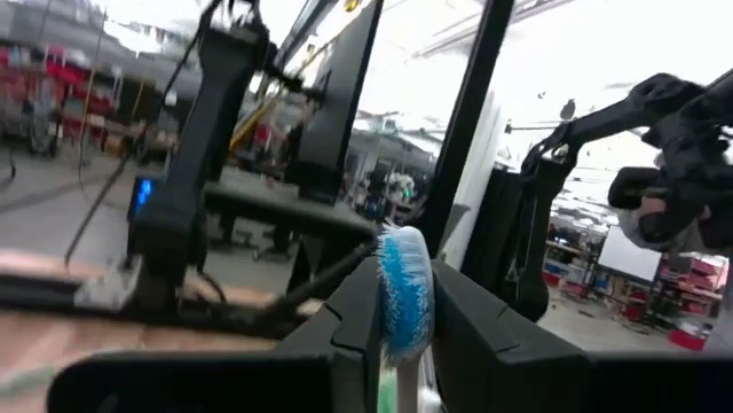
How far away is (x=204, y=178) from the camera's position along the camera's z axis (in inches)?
19.27

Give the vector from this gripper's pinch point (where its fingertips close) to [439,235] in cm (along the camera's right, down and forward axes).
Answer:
(10.2, 2.2, 49.1)

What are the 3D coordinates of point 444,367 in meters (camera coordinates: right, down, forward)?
(0.017, 0.035, 0.082)

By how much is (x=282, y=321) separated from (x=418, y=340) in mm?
501

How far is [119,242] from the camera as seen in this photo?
10.147ft

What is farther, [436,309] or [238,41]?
[238,41]

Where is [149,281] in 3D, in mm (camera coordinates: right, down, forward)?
(-282, 91, 471)

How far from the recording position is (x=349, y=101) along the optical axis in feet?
2.983

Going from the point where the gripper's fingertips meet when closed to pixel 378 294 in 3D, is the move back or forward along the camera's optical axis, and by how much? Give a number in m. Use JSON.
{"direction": "back", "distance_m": 0.025}

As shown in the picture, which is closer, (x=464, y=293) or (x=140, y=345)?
(x=464, y=293)

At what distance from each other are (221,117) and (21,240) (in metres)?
3.123

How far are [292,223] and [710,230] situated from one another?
0.741 metres

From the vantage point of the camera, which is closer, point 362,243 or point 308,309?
point 308,309

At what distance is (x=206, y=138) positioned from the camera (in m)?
0.488

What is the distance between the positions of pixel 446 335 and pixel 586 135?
672 millimetres

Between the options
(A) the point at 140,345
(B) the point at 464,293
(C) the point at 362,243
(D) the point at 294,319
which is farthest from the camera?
(C) the point at 362,243

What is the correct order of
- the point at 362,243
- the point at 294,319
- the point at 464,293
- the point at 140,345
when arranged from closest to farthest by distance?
1. the point at 464,293
2. the point at 140,345
3. the point at 294,319
4. the point at 362,243

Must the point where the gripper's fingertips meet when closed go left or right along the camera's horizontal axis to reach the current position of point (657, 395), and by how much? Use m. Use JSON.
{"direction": "right", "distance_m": 0.018}

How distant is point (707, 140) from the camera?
1.409 feet

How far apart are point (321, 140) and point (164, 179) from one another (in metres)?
0.620

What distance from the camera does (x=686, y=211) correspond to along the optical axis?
42.7cm

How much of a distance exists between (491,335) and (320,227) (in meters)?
0.852

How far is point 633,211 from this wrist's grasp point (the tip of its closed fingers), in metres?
0.469

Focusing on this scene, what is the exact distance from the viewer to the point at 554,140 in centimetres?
69.2

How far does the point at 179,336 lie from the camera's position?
1.522 ft

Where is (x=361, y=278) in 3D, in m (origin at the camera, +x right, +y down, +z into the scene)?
(-0.002, 0.017, 0.092)

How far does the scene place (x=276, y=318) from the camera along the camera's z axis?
52.7 centimetres
